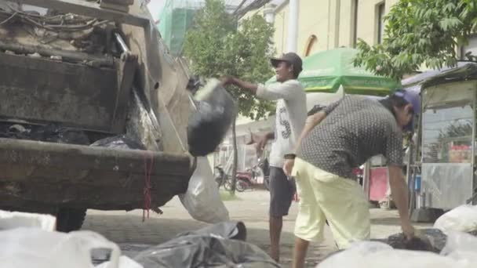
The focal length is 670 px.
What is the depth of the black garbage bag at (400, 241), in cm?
298.6
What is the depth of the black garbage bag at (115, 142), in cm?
463.7
